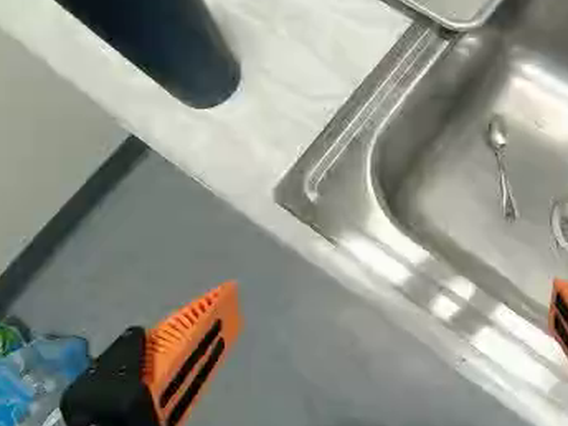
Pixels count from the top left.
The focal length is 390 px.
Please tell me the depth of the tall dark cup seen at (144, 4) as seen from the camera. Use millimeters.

Roughly 282mm from the viewpoint.

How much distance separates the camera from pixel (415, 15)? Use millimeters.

Looks like 384mm.

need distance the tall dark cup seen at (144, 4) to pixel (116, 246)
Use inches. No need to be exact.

It comes to 49in.

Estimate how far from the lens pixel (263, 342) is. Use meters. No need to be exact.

1.24m or so.

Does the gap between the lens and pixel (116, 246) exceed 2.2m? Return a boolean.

False

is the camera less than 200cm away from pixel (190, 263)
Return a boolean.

True

